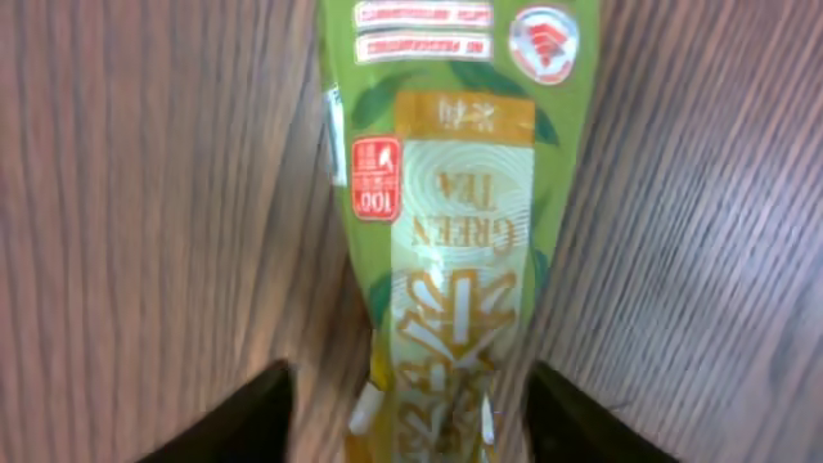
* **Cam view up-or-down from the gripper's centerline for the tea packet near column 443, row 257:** Up
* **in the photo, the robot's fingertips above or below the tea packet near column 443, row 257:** Below
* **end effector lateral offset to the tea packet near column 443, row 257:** Right 7 mm
